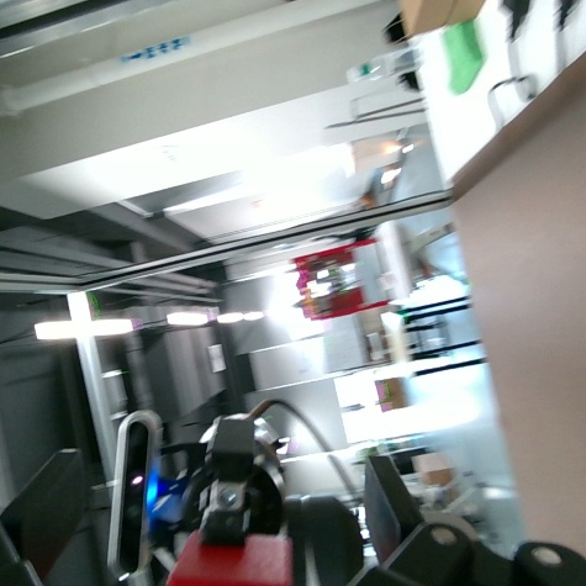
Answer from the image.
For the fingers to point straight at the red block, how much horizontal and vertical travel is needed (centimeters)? 1.3 cm to the right, then 7.7 cm down
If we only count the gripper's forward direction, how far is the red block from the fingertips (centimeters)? ~5.6 cm
